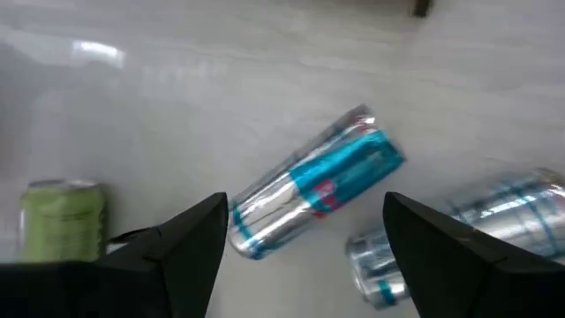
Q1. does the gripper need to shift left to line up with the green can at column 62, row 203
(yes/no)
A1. yes

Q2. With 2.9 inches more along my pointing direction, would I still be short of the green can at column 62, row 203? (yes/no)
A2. yes

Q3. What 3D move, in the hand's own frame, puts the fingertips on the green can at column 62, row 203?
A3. left by 8.0 inches, then down by 2.7 inches, then forward by 4.9 inches

